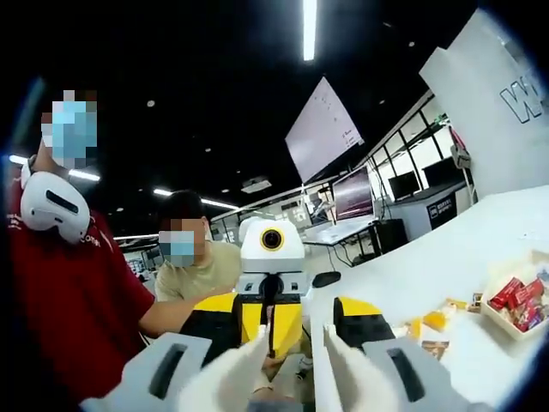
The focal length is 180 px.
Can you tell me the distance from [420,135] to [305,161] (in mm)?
3662

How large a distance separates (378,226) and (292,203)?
267.7 centimetres

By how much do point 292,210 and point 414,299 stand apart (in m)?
4.585

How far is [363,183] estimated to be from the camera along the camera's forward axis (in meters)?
0.755

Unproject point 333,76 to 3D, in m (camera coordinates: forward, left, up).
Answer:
(1.942, -0.676, 1.957)

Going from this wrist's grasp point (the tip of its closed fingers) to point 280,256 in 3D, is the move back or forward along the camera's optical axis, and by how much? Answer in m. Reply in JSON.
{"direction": "forward", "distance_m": 0.079}

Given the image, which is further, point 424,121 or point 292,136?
point 424,121

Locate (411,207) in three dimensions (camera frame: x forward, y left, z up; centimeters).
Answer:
(197.6, -166.2, 10.8)

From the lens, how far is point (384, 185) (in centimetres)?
473.3

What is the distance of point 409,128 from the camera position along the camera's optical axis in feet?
10.146

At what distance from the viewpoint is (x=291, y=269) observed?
209 mm

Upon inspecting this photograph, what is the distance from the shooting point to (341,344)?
5.8 centimetres

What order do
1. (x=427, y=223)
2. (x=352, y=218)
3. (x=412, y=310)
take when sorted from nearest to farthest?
(x=412, y=310)
(x=352, y=218)
(x=427, y=223)

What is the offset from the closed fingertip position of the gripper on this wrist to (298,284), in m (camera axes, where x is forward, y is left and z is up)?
(0.055, -0.002, -0.018)

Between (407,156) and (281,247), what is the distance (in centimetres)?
473.0

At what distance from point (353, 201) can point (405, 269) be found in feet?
1.556

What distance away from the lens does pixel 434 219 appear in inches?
65.03

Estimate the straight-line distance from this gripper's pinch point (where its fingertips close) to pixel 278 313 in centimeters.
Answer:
3.5

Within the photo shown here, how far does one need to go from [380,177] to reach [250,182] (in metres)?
3.790

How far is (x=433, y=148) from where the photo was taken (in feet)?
8.569

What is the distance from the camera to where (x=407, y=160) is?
3636mm

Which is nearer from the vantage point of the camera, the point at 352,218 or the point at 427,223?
the point at 352,218

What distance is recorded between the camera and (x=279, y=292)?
0.169 m

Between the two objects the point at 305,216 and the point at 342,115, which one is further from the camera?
the point at 305,216

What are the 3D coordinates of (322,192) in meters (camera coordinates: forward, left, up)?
(4.581, -0.971, 0.586)

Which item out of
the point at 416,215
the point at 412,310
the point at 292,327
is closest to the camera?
the point at 292,327

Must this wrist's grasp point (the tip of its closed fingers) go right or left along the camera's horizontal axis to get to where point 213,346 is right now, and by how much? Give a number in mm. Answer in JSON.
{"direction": "left", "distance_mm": 38}
